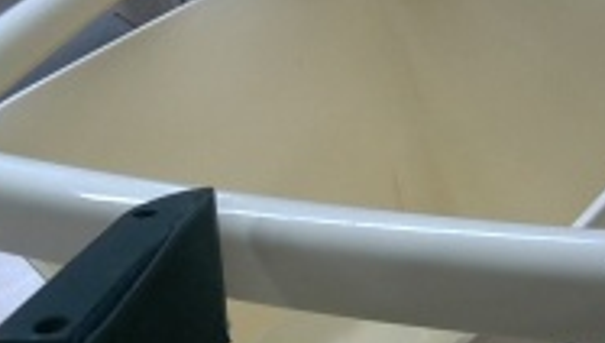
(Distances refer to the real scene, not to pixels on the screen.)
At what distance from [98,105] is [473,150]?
0.446 feet

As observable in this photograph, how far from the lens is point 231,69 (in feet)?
0.808

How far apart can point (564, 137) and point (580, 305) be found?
155 mm

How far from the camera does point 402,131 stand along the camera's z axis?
28.8 centimetres

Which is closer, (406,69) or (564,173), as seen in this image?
(564,173)

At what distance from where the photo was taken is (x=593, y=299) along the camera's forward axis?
3.40 inches

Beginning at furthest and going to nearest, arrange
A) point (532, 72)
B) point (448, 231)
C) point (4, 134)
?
point (532, 72) > point (4, 134) > point (448, 231)

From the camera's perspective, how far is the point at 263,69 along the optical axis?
0.254m

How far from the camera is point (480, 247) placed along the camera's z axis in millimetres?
90

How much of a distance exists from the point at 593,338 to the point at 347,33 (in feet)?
0.635

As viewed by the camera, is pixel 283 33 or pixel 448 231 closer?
pixel 448 231

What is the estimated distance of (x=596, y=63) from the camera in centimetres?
20.4

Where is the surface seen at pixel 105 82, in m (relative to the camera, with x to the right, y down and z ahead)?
(-0.057, -0.026, 0.222)

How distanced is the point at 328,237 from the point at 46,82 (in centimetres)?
14.0

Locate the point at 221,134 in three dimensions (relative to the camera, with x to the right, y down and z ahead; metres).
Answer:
(-0.026, -0.013, 0.251)

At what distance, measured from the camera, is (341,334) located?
0.972 ft

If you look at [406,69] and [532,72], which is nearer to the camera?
[532,72]

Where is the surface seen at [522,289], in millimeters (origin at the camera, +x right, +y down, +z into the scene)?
(29, 16, 89)

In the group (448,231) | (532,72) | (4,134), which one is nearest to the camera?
(448,231)

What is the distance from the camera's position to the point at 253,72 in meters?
0.252

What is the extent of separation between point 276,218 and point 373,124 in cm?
18.9

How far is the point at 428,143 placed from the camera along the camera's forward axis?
11.31 inches

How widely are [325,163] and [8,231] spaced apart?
0.506 ft
